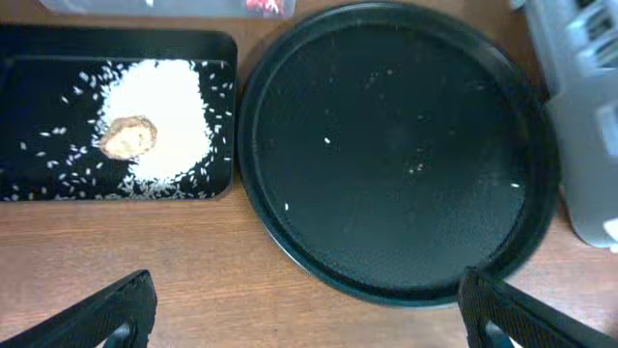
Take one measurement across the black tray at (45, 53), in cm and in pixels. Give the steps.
True span ≈ 17.9 cm
Opposite edges: (118, 30), (118, 198)
Span in the image = 198 - 30 = 168 px
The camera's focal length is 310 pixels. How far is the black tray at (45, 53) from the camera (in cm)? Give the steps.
Depth = focal length × true span / span in the image = 310 × 17.9 / 168 = 33.0 cm
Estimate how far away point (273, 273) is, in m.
0.312
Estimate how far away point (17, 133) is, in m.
0.321
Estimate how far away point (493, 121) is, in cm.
38.6
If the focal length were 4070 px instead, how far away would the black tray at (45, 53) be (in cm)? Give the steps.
Depth = focal length × true span / span in the image = 4070 × 17.9 / 168 = 433.6 cm
